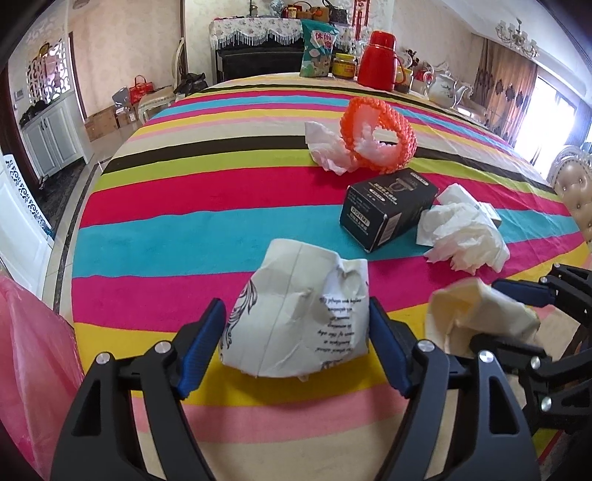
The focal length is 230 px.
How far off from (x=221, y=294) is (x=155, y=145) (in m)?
0.283

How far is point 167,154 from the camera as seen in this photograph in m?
0.257

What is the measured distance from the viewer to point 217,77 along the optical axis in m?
1.738

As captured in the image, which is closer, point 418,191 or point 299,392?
point 299,392

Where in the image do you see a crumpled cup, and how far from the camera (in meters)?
(300, 315), 0.089 meters

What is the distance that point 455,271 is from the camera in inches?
6.34

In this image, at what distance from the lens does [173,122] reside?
34.0cm

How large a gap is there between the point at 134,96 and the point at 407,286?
3955mm

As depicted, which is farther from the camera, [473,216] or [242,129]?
[242,129]

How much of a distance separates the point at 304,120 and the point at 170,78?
3.751 meters

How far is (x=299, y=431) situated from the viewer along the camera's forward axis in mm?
90

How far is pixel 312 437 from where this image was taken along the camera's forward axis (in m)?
0.088

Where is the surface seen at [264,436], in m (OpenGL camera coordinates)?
(-0.016, -0.101, -0.087)

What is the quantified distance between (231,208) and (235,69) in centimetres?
216.8

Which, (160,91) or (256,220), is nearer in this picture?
(256,220)

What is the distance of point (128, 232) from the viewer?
16.8cm

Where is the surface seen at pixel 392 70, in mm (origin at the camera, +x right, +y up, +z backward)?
(340, 600, -568)

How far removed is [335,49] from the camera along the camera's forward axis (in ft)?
6.215
